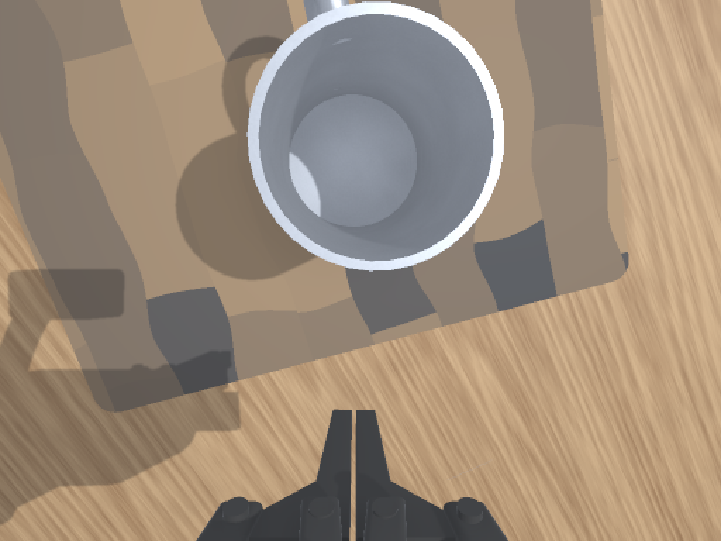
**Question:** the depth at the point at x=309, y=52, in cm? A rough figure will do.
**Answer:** 12

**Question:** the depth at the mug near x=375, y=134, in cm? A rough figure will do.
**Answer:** 22

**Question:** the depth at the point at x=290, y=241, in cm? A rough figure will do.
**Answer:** 23

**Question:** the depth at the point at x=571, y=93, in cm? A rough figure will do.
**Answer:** 23

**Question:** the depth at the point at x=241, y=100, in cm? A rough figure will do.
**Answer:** 21

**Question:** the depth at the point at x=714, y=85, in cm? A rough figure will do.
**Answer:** 23

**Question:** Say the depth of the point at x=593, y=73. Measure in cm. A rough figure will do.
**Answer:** 22

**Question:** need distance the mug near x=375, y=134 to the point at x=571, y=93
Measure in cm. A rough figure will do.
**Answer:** 11

